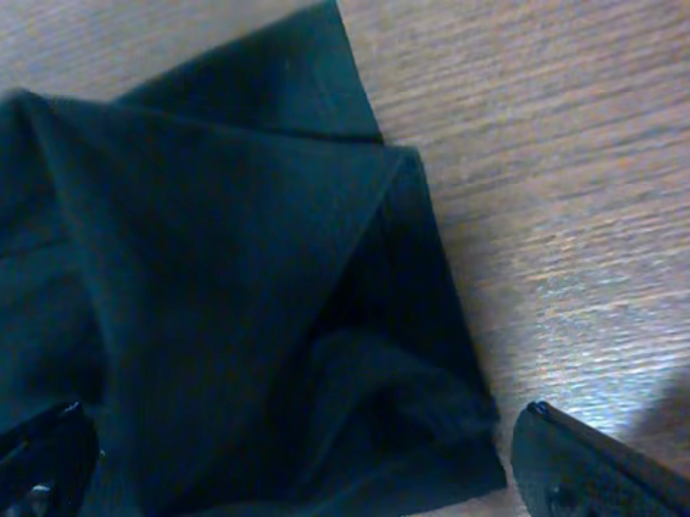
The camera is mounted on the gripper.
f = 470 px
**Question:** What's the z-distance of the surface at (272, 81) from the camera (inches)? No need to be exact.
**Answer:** 5

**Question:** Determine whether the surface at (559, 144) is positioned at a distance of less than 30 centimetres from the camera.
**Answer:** yes

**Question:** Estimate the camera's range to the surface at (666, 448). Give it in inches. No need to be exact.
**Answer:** 4

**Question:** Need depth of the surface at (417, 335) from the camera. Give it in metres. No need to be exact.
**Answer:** 0.12

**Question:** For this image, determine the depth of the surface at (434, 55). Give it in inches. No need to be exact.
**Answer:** 5

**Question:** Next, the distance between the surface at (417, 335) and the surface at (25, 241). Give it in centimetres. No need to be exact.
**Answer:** 12

